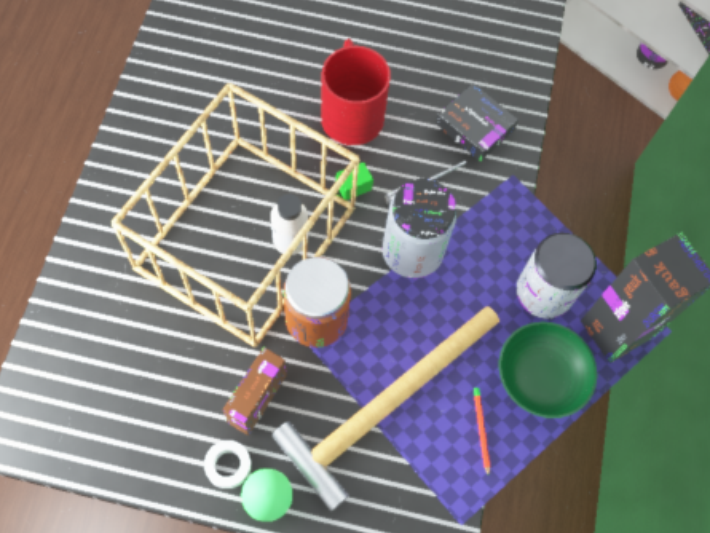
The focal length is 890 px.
[request] Let me know the depth of the ball at (267, 495). Answer in a sentence.
[reply] It's 0.986 m away.
[request] What's the camera depth reading for the box at (256, 391)? Tell me briefly.
[reply] Close to 1.014 m.
[request] Tell me if the jar at (316, 302) is nearer to the camera than 0.49 m. Write 1 for yes and 0 for no.
[reply] 0
[request] Tell me which of the spot at (233, 444) and the spot at (51, 503) sits nearer to the lens. Answer in a sentence.
[reply] That's the spot at (233, 444).
[request] please estimate depth for the hammer at (374, 412)
Answer in a sentence.
[reply] It's roughly 1.056 m from the lens.
[request] Please report the distance between the lens and the spot at (485, 125). Tell me briefly.
[reply] About 1.211 m from the camera.
[request] How far away from the viewer does the spot at (80, 257) sit? Answer in a sentence.
[reply] The spot at (80, 257) sits about 1.142 m away.
[request] I need to know: is the spot at (305, 310) over 2 m from the camera? Write 1 for yes and 0 for no.
[reply] 0
